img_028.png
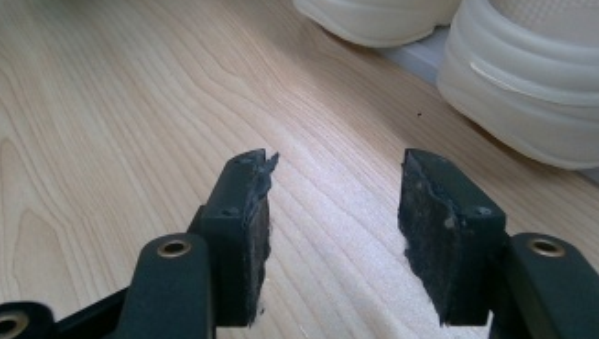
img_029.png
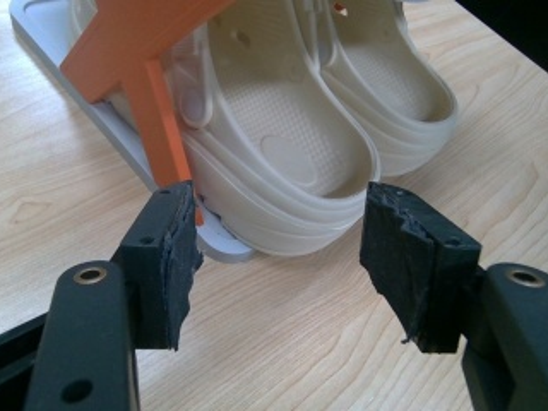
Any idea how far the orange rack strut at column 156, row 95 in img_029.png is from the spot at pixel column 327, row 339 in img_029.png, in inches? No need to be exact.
A string stretched from the orange rack strut at column 156, row 95 in img_029.png to the spot at pixel column 327, row 339 in img_029.png would measure 6in.

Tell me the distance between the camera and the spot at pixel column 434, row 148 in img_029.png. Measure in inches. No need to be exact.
In camera coordinates, the spot at pixel column 434, row 148 in img_029.png has a depth of 10in.

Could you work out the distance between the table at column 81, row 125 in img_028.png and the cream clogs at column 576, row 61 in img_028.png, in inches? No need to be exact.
From the table at column 81, row 125 in img_028.png to the cream clogs at column 576, row 61 in img_028.png it is 9in.

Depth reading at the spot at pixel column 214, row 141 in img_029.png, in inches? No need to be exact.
Seen from the camera, the spot at pixel column 214, row 141 in img_029.png lies at a depth of 7in.

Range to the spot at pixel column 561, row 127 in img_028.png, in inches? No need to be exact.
The range from the camera to the spot at pixel column 561, row 127 in img_028.png is 5in.

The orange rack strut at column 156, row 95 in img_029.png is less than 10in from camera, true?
yes

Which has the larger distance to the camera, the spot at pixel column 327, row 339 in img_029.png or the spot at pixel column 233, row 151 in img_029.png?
Of the spot at pixel column 327, row 339 in img_029.png and the spot at pixel column 233, row 151 in img_029.png, the more remote from the camera is the spot at pixel column 327, row 339 in img_029.png.

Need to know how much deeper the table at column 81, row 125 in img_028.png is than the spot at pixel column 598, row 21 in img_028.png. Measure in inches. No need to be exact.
With the spot at pixel column 598, row 21 in img_028.png set to zero depth, the table at column 81, row 125 in img_028.png sits at 3in.

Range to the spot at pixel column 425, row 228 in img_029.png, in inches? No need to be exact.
In camera coordinates, the spot at pixel column 425, row 228 in img_029.png has a depth of 3in.

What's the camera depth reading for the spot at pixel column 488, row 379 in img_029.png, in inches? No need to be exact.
The picture puts the spot at pixel column 488, row 379 in img_029.png at a depth of 3in.

